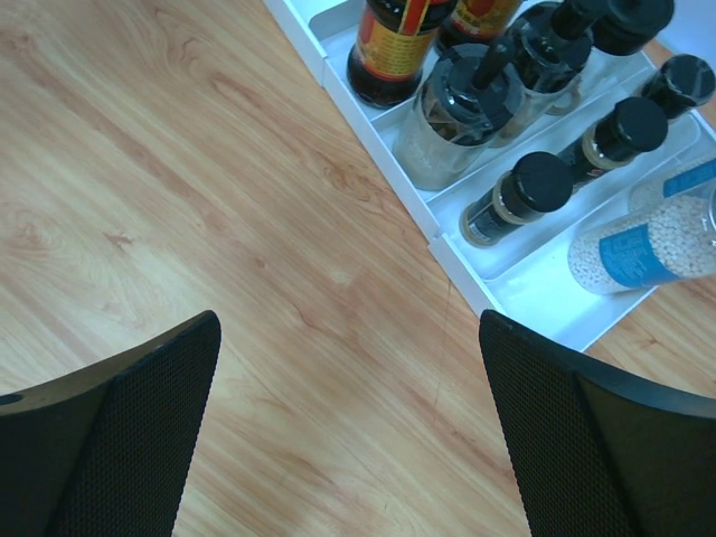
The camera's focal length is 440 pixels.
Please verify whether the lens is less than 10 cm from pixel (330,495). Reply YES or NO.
NO
